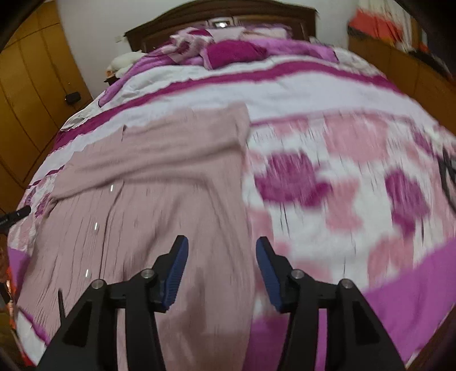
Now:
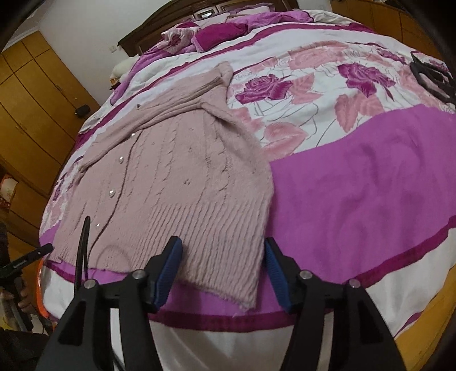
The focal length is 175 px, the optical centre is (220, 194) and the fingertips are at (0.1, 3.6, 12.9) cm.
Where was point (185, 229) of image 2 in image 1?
out of view
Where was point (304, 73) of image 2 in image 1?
[346, 173]
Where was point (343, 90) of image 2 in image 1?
[386, 226]
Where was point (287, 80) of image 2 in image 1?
[326, 178]
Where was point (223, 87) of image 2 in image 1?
[238, 157]
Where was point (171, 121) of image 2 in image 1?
[162, 191]
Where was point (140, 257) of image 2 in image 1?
out of view
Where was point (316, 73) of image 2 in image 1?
[362, 182]
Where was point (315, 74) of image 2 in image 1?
[361, 182]
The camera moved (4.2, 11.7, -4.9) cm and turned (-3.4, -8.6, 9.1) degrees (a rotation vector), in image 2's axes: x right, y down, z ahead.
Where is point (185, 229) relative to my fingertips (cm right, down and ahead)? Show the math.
Match in image 1: out of view, so can't triangulate
Depth by eye ~ 13.9 cm
Right of the camera = (x - centre x) * depth / focal length = (185 - 220) * 13.9 / 175 = -2.8 cm
Down from the camera = (y - centre y) * depth / focal length = (229 - 194) * 13.9 / 175 = 2.8 cm
From the fingertips = (right, down, depth) - fingertips = (-2.8, 2.8, 13.9) - (0.1, 3.6, 12.9) = (-2.9, -0.8, 1.0) cm
Between the fingers? maybe
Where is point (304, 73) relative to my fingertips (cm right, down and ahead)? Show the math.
Match in image 1: (346, 173)
Lens distortion: noticeable, but triangulation still works here
With the camera's turn undone = (346, 173) rotated by (3.4, 8.6, -9.1) degrees = (386, 134)
Disparity in x = 386 - 304 = 82 px
Pixels from centre = 386 - 220 = 166 px
Depth = (focal length * move right - pixels from centre * move ahead) / disparity = (175 * 4.2 - 166 * (-4.9)) / 82 = (735 - (-813.4)) / 82 = 1548.4 / 82 = 18.9 cm
Right of the camera ~ 12.4 cm
Down from the camera ~ -17.8 cm
From the fingertips = (right, down, depth) - fingertips = (12.4, -17.8, 18.9) - (0.1, 3.6, 12.9) = (12.3, -21.4, 6.0) cm
Between the fingers? no
